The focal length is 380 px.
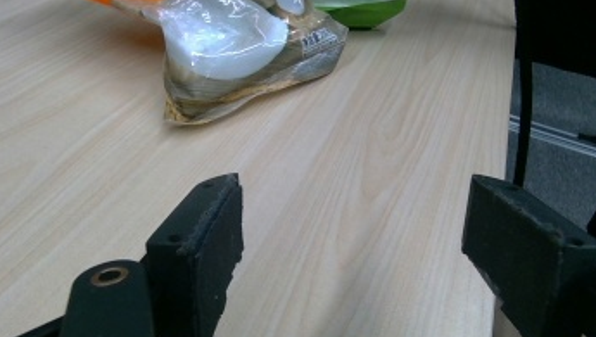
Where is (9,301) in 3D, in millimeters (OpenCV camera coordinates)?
(-115, 53, 155)

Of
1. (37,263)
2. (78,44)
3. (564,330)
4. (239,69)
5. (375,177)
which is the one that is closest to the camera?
(564,330)

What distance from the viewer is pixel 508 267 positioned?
7.9 cm

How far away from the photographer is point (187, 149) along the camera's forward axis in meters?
0.217

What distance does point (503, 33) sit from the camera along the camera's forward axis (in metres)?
0.334

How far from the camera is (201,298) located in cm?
7.2

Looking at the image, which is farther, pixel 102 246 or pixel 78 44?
pixel 78 44

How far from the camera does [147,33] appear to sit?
0.301 metres

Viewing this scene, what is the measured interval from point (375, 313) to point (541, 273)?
0.315 feet

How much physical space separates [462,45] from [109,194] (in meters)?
0.289

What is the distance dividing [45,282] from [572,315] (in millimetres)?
184

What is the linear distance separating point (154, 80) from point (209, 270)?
0.706ft

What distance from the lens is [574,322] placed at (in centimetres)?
6.7

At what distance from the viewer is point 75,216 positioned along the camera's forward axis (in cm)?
18.4

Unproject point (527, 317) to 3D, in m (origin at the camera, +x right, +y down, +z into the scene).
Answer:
(0.047, 0.031, 0.073)

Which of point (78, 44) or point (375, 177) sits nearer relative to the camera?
point (375, 177)

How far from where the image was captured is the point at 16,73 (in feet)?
0.849
